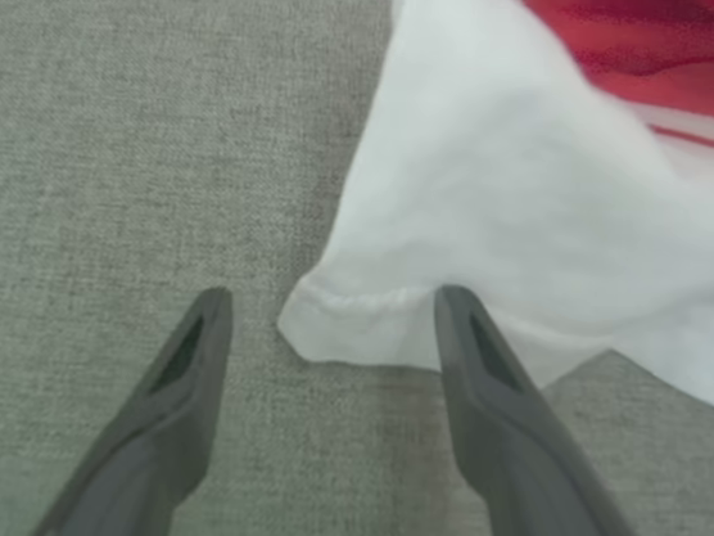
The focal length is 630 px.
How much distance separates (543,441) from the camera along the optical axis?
76mm

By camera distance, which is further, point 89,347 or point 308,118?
point 308,118

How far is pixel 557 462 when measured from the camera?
7.4cm

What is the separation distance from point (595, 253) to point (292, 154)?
6.7 cm

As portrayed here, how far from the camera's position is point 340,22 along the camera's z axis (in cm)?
16.3

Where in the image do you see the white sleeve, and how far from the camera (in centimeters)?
(595, 288), 11.3 centimeters

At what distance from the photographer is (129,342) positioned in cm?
11.4

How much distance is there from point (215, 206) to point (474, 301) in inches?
2.31

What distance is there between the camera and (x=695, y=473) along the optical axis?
0.120 meters

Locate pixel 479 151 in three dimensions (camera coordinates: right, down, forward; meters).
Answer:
(0.018, -0.018, 0.095)

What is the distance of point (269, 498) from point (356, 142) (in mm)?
80

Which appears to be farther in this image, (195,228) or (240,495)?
(195,228)

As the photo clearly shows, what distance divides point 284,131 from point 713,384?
0.105 meters

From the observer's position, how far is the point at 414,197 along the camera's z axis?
0.325ft

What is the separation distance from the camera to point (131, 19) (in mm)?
153

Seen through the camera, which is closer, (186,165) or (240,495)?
(240,495)

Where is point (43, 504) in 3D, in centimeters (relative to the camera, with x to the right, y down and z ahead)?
(-5.3, 4.0, 10.0)

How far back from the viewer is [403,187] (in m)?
0.097
